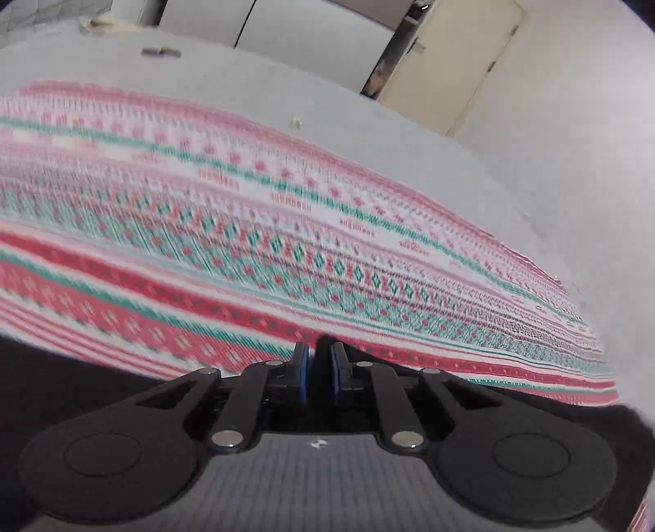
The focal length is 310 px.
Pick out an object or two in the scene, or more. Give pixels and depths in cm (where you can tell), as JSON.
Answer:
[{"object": "black pants", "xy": [62, 368]}, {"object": "patterned cloth", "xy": [285, 228], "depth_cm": 22.3}]

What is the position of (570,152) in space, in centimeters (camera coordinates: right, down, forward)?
(133.0, -69.9, 111.9)

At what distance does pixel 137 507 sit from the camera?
3.5cm

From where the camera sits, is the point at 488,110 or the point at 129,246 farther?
the point at 488,110

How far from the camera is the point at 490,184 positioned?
0.711 meters

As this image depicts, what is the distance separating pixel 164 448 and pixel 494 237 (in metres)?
0.496

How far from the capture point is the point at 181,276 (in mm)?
159

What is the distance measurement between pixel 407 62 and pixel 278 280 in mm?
2157

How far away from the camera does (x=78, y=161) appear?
0.174 metres

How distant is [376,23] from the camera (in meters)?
1.265

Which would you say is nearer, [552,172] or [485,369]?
[485,369]

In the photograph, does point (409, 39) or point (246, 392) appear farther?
point (409, 39)

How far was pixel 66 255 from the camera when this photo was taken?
0.129 metres

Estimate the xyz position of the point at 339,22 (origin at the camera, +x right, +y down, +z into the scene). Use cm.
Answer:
(9.0, -147.4, 125.3)

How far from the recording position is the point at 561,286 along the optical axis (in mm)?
472

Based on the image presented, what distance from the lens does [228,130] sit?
29.4 cm

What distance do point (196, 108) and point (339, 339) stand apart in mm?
327

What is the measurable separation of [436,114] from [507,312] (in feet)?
7.063
